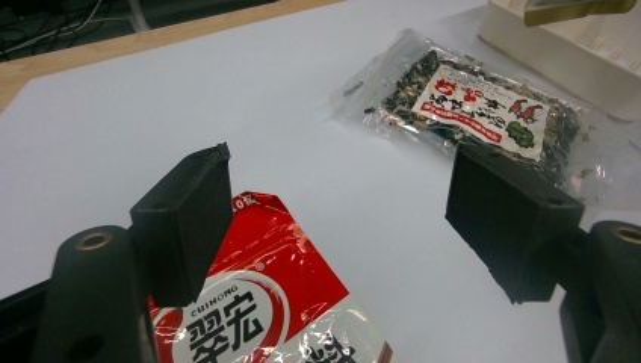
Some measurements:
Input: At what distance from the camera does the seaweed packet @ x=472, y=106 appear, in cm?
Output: 32.1
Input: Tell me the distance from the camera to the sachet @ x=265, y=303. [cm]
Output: 20.2
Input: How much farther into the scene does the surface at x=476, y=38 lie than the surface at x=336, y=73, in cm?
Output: 7.8
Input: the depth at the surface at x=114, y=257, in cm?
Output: 6.6
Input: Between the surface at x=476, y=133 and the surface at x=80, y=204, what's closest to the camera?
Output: surface at x=80, y=204
